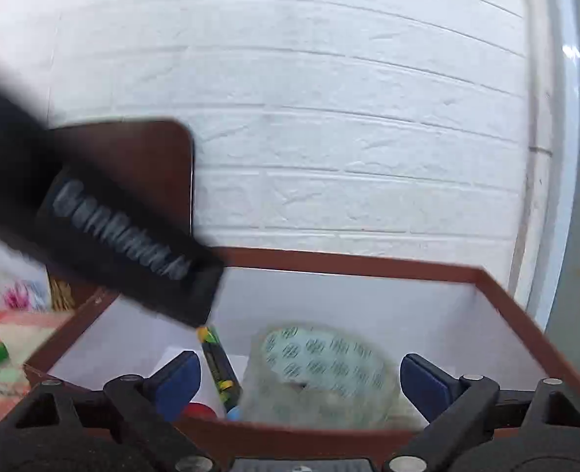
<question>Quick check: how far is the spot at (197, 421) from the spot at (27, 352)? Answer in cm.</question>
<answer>30.6 cm</answer>
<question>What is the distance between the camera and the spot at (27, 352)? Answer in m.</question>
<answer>0.301 m</answer>
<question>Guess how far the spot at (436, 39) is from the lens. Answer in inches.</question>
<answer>16.9 in</answer>
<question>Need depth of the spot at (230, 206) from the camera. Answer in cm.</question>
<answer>44.9 cm</answer>
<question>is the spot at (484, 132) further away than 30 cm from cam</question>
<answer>yes</answer>
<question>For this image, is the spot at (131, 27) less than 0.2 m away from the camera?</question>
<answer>no</answer>
